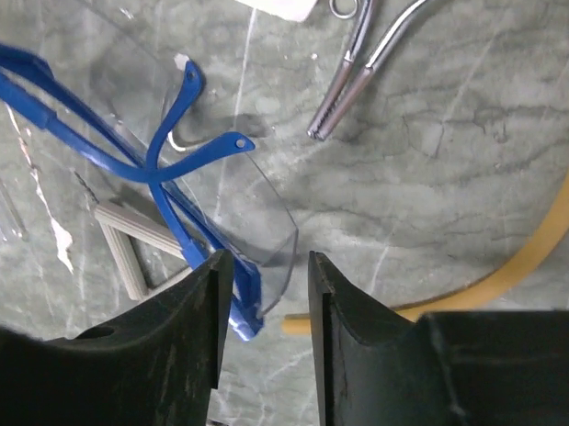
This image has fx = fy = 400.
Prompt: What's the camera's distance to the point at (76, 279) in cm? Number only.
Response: 25.5

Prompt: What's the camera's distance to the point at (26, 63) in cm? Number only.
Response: 14.6

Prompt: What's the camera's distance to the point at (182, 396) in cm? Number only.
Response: 8.7

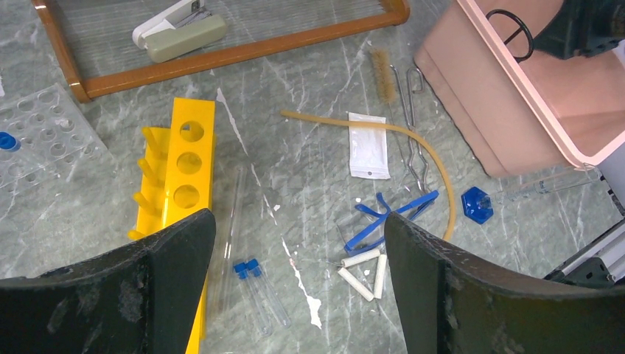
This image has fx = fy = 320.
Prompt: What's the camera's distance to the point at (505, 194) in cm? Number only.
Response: 51.0

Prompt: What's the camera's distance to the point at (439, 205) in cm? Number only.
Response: 46.8

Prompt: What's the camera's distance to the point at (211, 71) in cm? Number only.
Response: 42.5

